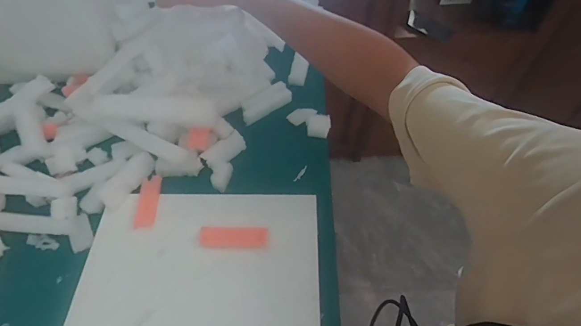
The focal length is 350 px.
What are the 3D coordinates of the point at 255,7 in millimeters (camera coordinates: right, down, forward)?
(-44, -195, 443)

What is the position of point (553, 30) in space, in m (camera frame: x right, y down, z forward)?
(0.755, -0.380, 1.016)

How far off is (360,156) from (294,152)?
88.3 cm

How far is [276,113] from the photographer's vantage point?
60.4 centimetres

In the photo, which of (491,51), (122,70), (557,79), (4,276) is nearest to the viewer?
(4,276)

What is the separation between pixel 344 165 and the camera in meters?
1.405

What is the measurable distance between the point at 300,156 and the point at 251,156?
8.1 centimetres

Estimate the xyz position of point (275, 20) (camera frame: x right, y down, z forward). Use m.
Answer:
(-0.019, -0.177, 0.439)

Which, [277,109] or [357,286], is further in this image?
[357,286]

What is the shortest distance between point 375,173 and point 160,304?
1.081m

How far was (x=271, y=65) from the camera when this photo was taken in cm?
65.5

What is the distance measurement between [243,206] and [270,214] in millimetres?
39

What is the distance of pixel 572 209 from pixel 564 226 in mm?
12

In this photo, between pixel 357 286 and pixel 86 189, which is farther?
pixel 357 286

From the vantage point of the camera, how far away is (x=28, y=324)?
42.4 centimetres

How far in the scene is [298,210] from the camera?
49.3 cm

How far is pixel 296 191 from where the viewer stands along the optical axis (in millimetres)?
526

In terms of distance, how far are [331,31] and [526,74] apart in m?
1.121

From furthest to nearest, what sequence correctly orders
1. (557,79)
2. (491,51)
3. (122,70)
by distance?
(557,79), (491,51), (122,70)

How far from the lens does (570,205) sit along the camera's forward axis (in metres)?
0.223

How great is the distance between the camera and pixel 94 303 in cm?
41.3

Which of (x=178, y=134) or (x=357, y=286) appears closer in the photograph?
(x=178, y=134)

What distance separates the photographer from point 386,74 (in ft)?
1.279
